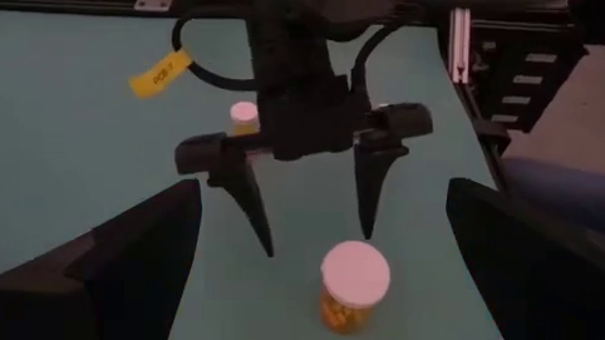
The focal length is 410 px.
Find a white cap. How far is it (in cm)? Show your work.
Pixel: (355, 272)
Opposite edges: (331, 250), (380, 299)
Size in the image = √((380 - 331)² + (299 - 250)²) = 69 px
Physical size ≈ 4.3 cm
Depth = focal length · physical size / size in the image = 410 · 4.3 / 69 = 25.6 cm
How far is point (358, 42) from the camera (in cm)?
56.7
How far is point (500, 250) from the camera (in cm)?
8.4
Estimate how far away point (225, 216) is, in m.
0.37
